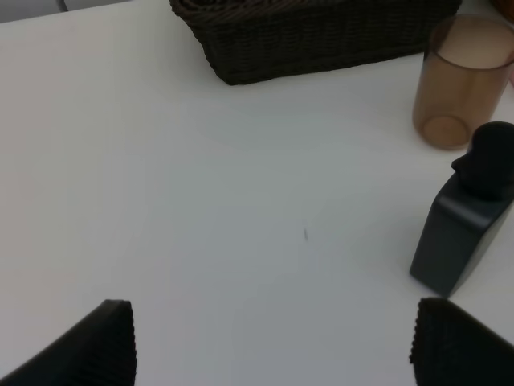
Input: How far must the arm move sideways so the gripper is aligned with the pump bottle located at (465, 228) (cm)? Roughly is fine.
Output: 11cm right
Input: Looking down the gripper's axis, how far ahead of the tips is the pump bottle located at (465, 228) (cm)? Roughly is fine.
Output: 15cm
